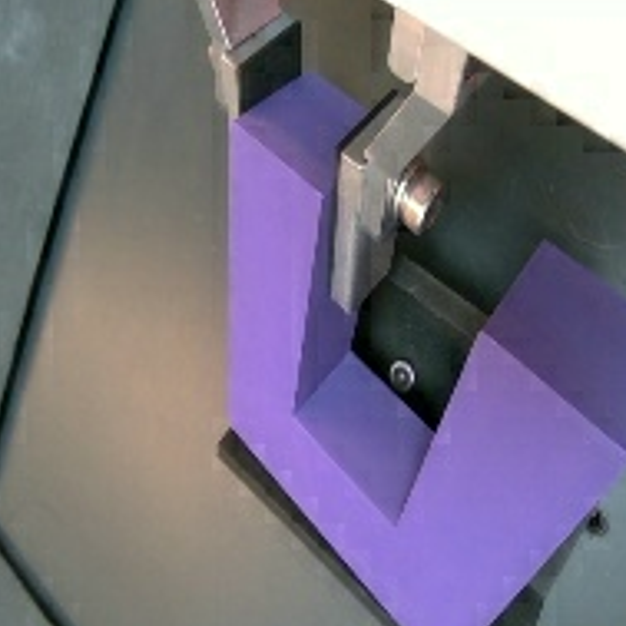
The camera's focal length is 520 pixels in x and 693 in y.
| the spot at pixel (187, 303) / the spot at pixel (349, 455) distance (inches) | 5 |
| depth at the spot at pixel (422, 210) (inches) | 4 |
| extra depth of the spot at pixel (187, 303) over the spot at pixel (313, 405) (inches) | 3 |
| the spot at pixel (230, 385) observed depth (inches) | 7 |
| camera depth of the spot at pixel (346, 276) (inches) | 5 |
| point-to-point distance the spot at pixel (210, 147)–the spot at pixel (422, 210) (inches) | 6 |
